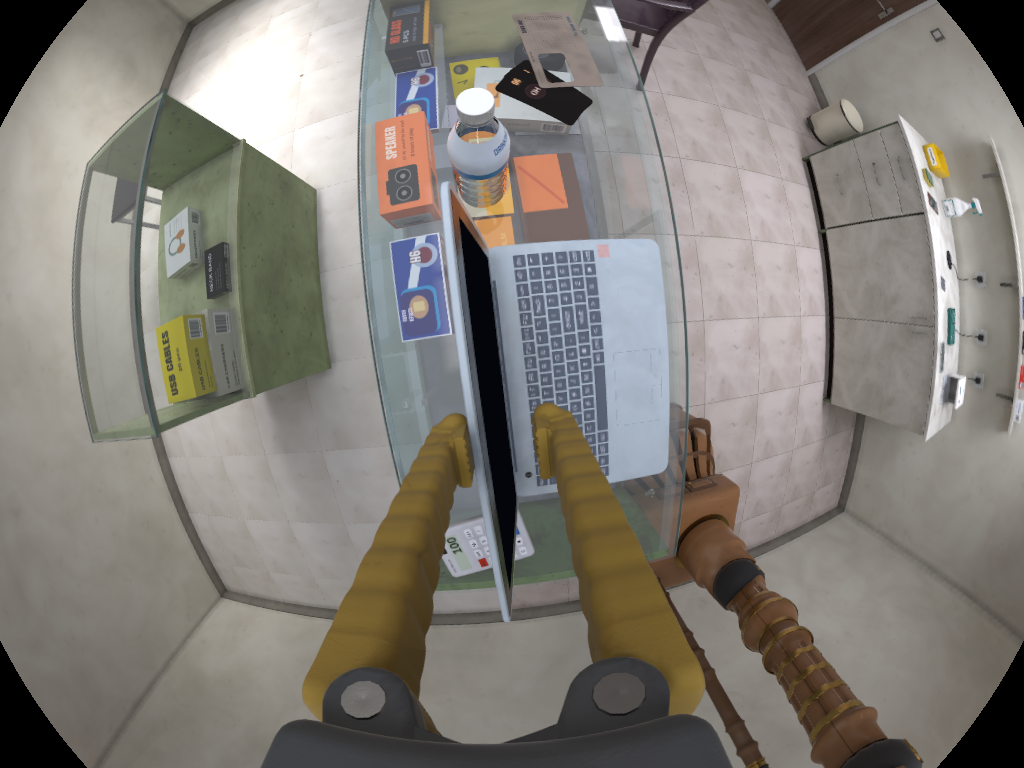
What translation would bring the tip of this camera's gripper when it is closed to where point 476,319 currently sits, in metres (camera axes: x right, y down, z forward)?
(-0.021, -0.086, 0.025)

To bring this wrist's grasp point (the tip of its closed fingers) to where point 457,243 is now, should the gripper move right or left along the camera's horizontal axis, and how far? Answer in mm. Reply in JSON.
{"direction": "left", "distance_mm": 29}

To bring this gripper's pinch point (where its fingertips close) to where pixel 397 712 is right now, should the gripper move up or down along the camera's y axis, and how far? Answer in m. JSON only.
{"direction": "down", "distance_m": 0.019}

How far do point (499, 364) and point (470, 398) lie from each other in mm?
193

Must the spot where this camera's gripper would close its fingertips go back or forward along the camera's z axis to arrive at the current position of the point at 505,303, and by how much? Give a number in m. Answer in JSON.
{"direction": "forward", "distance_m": 0.205}

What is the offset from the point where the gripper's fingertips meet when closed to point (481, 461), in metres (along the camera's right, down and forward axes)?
(-0.014, 0.013, -0.011)

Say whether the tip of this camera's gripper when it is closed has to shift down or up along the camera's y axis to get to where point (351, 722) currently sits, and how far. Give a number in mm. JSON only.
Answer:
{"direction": "down", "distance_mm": 21}

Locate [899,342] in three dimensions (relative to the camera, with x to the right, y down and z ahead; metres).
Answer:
(2.003, -0.215, 0.953)

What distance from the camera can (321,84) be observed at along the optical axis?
1.140m

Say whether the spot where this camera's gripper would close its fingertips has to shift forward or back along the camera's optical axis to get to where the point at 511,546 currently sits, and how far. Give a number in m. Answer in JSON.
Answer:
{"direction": "forward", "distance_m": 0.095}

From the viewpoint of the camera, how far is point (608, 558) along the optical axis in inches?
3.26

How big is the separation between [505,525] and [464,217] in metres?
0.264

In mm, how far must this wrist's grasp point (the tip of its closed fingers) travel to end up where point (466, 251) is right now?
136

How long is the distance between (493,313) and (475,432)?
20.7 cm

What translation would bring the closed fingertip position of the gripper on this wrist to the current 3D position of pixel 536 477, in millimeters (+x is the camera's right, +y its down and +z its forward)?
(41, 96, 251)

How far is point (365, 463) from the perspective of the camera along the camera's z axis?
152.8 centimetres

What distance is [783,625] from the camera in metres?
0.402

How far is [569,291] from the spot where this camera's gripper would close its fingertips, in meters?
0.272

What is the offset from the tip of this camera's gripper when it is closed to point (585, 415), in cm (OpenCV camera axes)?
(10.7, 0.6, 23.7)

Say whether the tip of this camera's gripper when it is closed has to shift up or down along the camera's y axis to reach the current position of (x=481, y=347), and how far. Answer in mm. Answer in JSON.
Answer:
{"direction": "up", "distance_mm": 66}
